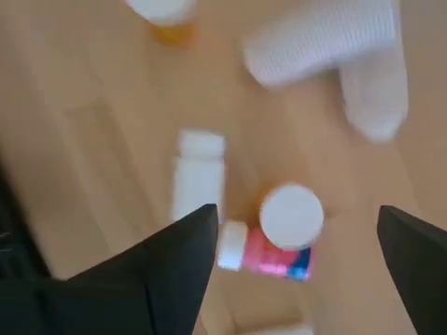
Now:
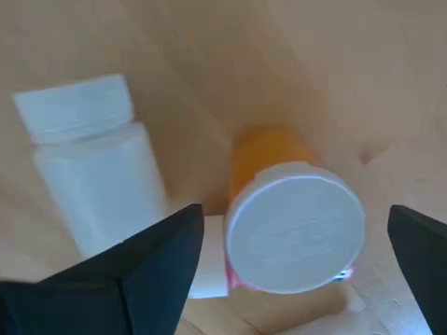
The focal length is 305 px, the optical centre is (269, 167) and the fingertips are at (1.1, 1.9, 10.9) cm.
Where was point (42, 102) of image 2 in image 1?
[195, 136]
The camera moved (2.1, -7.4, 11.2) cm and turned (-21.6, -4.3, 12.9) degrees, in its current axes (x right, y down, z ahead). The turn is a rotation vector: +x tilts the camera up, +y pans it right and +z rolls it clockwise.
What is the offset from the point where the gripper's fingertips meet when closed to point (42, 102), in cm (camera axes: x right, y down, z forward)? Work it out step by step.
Same point in image 1: (195, 136)
Lens distortion: small
With the camera's turn undone = (195, 136) rotated by (21.6, 4.3, -12.9) degrees = (193, 29)
Parallax in x = 193 - 42 = 151 px
Pixels from centre = 193 - 269 = -76 px
Depth = (focal length · move right - pixels from centre · move ahead) / parallax = (305 · 2.1 - (-76) · 11.2) / 151 = (640.5 - (-851.2)) / 151 = 1491.7 / 151 = 9.9 cm
Right of the camera = (x - centre x) · depth / focal length = (42 - 269) · 9.9 / 305 = -7.4 cm
Down from the camera = (y - centre y) · depth / focal length = (102 - 167) · 9.9 / 305 = -2.1 cm
Offset = (right, down, depth) - fingertips = (-7.4, -2.1, 9.9) - (1.1, 1.9, 10.9) = (-8.5, -4.0, -1.0) cm
Would closing now pinch that exact spot? no
